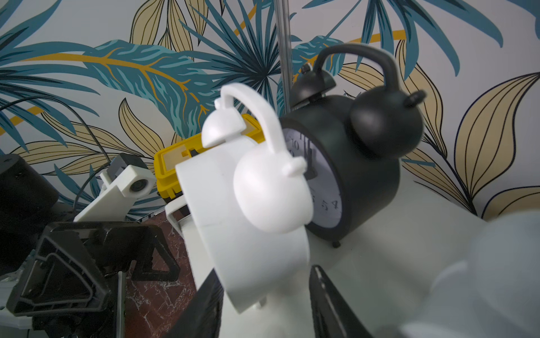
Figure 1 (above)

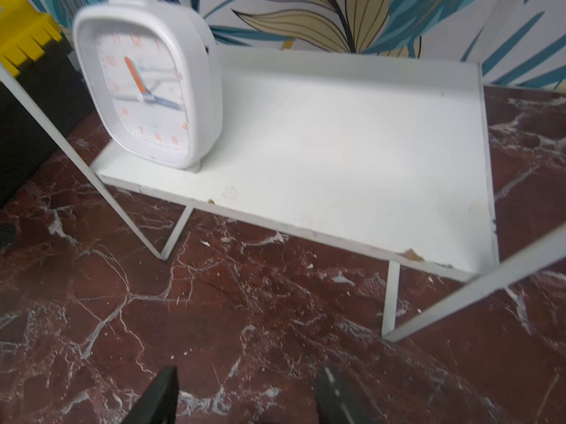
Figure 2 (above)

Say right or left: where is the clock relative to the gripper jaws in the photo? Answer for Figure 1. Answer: right
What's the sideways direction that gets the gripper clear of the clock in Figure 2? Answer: right
